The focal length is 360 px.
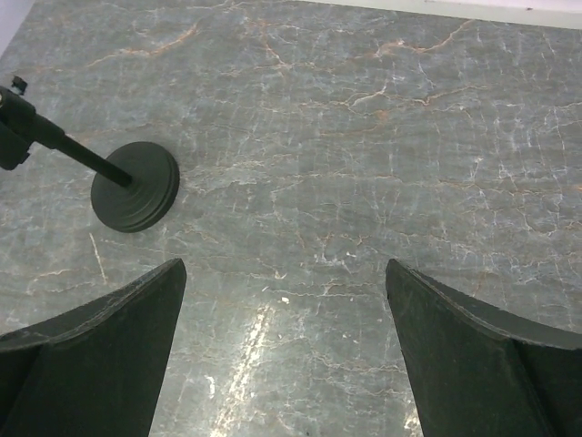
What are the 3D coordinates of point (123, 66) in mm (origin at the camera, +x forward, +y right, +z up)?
(496, -234, 214)

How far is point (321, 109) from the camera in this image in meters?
0.393

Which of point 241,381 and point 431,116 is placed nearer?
point 241,381

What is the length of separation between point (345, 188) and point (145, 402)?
28.4 centimetres

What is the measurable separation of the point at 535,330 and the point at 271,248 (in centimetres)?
29.2

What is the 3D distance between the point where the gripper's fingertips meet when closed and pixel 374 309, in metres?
0.196

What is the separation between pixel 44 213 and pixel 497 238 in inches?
20.43

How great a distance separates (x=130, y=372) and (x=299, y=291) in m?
0.248

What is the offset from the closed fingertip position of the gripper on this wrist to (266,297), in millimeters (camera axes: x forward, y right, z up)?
(198, -20, -55)

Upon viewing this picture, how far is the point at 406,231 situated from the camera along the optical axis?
0.332 m

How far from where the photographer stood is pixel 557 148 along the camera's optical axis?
31.9 cm

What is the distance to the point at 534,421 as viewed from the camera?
6.4 centimetres

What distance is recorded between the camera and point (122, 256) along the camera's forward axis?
0.403m

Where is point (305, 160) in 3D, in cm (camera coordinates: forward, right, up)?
(38.0, 1.7, 6.2)

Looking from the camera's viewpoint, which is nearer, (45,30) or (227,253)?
(227,253)

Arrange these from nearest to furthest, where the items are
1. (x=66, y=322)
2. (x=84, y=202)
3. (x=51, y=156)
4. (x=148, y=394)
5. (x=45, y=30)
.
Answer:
1. (x=66, y=322)
2. (x=148, y=394)
3. (x=84, y=202)
4. (x=51, y=156)
5. (x=45, y=30)

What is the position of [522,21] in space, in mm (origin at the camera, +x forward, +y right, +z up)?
(367, 243, 206)

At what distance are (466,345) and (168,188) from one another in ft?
1.212

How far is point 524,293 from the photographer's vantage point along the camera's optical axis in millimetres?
292

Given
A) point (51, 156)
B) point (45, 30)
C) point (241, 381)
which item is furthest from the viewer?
point (45, 30)

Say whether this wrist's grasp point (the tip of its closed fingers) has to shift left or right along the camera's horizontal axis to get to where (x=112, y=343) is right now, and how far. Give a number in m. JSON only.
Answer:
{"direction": "left", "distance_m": 0.043}

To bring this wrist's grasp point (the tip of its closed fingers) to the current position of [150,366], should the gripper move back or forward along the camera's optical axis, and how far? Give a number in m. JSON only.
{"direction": "back", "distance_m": 0.036}

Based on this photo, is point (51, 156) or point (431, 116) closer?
point (431, 116)

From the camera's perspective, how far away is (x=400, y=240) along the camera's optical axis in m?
0.330

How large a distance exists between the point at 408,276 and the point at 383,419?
226 millimetres

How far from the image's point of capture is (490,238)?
31.1 cm

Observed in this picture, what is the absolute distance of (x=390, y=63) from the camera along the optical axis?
0.389 m
